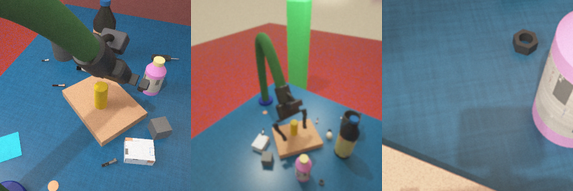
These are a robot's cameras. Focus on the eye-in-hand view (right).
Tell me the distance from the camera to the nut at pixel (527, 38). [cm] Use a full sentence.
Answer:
The distance between the lens and the nut at pixel (527, 38) is 29.2 centimetres.
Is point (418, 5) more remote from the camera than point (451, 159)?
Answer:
yes
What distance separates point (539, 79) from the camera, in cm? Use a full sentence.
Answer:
The photo places point (539, 79) at a depth of 27.3 centimetres.
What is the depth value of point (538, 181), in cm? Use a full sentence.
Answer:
The depth of point (538, 181) is 22.6 centimetres.
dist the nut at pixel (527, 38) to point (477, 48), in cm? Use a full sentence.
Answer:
The vector from the nut at pixel (527, 38) to point (477, 48) has a length of 4.4 centimetres.
